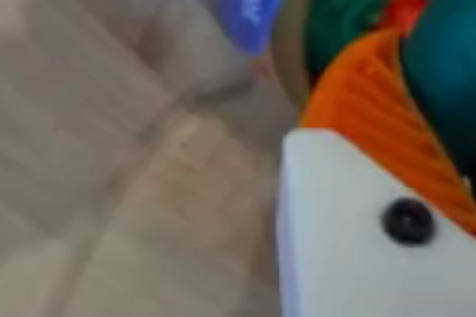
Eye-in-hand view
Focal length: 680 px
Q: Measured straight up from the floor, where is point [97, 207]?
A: 0 cm
